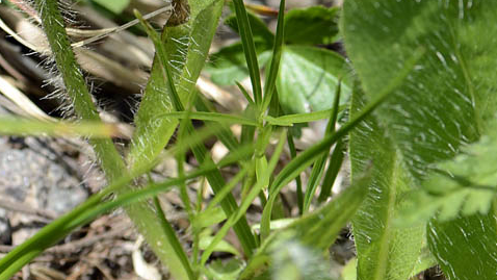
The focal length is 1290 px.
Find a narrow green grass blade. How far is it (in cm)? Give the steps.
Location: (322, 158)
Edge pixels: (304, 210), (340, 83)
Size in pixels = sqrt((340 - 304)**2 + (210 - 83)**2) = 132 px
Real size ~ 3.1 cm
Depth = focal length * real size / size in pixels = 1290 * 3.1 / 132 = 30.3 cm
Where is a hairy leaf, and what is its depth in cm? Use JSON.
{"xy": [380, 231], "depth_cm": 28.3}
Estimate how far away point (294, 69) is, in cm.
35.4
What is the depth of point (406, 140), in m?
0.269
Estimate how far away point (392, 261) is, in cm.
28.5
